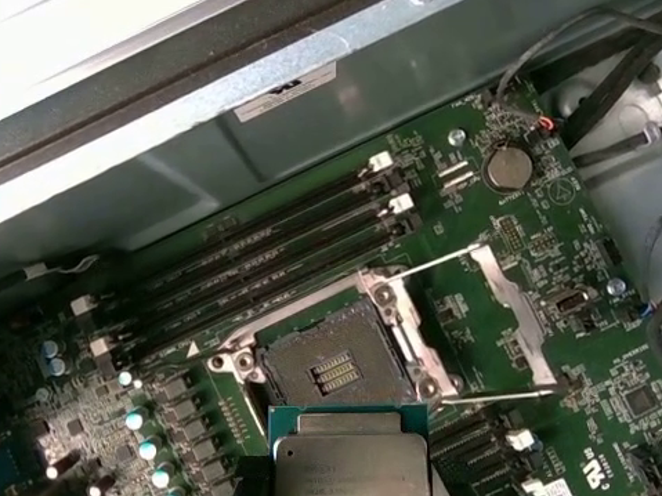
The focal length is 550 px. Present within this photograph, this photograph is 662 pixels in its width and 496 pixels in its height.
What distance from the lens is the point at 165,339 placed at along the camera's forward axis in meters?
0.254

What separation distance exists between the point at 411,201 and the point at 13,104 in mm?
210

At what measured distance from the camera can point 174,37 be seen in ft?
0.355

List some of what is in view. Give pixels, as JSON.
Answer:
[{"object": "cpu cover", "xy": [512, 304]}]

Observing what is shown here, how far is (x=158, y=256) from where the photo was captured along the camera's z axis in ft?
0.839

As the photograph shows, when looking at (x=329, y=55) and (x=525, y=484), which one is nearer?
(x=329, y=55)

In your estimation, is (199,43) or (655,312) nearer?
(199,43)

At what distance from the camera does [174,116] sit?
0.109 metres

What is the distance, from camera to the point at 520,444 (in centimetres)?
23.6

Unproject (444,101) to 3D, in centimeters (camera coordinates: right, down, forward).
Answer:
(5.3, -6.8, 25.6)

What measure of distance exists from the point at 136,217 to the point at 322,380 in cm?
11.1

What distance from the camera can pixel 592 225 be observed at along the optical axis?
0.846 feet

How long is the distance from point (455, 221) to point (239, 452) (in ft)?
0.484

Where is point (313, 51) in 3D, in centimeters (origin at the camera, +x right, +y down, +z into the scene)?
(-0.4, -3.9, 10.9)

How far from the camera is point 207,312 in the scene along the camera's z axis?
0.254m

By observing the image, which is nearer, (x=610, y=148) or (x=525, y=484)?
(x=525, y=484)

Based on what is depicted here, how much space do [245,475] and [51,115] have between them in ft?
0.313

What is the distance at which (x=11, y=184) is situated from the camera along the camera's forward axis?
108mm
